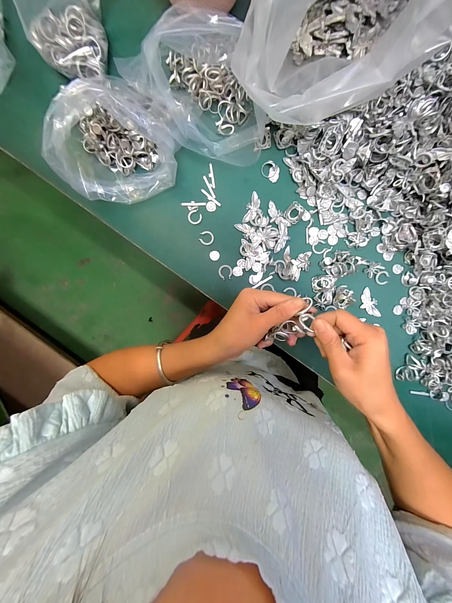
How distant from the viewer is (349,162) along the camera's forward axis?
0.328 m

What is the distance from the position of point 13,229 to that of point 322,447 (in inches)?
53.82

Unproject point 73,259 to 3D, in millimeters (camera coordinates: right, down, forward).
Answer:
(-677, -185, 1042)

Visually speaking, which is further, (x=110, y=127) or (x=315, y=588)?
(x=110, y=127)

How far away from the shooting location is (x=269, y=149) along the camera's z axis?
0.360 metres

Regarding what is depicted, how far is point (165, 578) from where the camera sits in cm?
12.0

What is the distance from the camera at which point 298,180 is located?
36.0cm

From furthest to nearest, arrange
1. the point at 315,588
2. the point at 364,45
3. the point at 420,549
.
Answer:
the point at 364,45 > the point at 420,549 > the point at 315,588

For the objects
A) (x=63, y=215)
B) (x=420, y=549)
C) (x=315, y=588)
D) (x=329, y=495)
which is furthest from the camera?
(x=63, y=215)

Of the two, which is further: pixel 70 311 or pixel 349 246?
pixel 70 311

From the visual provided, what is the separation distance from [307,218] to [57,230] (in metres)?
1.098

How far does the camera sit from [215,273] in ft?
1.203

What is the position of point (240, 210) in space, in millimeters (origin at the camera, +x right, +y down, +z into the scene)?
(23, -140, 361)

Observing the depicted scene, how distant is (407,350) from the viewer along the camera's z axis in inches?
14.71

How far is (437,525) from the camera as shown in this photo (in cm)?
25.1

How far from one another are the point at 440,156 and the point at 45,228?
1.294 m

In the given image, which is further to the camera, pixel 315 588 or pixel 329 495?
pixel 329 495

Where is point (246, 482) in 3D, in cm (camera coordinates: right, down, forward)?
(1.6, 13.6, 17.6)

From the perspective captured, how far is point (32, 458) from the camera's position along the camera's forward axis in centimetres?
16.5

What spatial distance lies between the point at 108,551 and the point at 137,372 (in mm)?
183

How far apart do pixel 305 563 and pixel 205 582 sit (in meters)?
0.070

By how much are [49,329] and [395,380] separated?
4.137 feet

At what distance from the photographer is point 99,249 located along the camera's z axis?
3.386ft
